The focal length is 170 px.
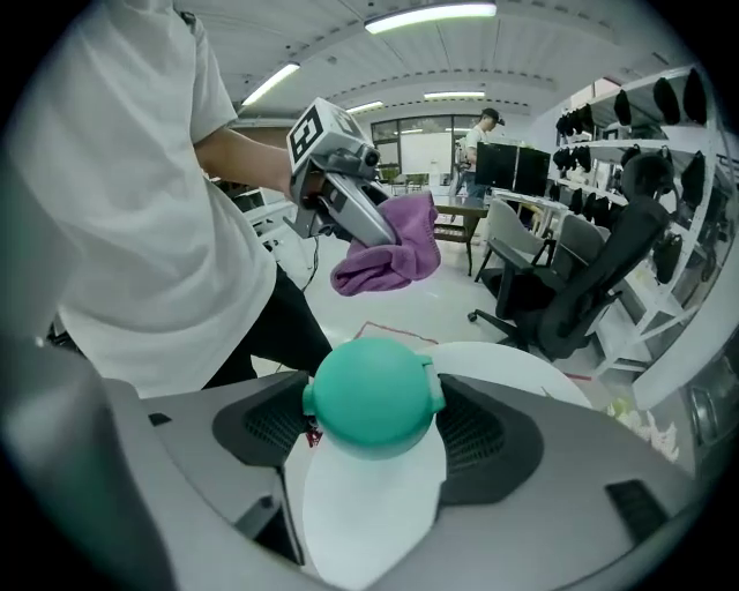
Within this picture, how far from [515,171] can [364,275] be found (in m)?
2.252

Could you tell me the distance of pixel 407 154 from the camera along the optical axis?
4.920m

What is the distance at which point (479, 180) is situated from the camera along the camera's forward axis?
1.582m

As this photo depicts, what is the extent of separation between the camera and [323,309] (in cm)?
158.8

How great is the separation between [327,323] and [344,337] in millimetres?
233

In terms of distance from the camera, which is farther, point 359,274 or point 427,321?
point 427,321

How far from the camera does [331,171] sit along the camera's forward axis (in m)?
0.159

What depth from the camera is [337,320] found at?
57.68 inches

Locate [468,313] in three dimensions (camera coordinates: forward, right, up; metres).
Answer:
(1.251, 0.752, -0.189)

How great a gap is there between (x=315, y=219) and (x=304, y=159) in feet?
0.235

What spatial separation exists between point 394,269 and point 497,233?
125.0 cm

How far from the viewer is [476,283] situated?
1.518m

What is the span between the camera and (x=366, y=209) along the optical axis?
149mm

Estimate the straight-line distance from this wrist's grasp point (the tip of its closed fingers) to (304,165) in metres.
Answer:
0.201

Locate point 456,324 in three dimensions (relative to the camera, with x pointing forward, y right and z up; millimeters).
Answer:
(1194, 625, -263)

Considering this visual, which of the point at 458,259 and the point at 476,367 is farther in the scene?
the point at 458,259

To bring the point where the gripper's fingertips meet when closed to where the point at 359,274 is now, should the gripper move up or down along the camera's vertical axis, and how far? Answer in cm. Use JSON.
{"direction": "up", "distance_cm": 6.7}

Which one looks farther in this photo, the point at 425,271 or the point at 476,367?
the point at 476,367

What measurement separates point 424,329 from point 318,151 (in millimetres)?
1251

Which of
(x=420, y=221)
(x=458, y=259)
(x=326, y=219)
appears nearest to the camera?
(x=420, y=221)

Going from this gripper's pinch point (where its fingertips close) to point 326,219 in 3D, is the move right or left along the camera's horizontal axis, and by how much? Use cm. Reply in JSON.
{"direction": "left", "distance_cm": 4.9}

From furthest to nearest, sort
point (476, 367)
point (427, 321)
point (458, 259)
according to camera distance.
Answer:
point (458, 259) → point (427, 321) → point (476, 367)

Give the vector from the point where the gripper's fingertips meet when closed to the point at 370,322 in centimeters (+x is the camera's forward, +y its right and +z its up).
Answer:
(129.1, -0.1, -21.8)

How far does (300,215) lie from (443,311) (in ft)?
4.389

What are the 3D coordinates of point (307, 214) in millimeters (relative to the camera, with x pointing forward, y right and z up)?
(200, -78, 93)

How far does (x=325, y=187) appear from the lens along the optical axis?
0.546 ft

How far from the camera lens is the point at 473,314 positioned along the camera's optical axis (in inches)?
44.86
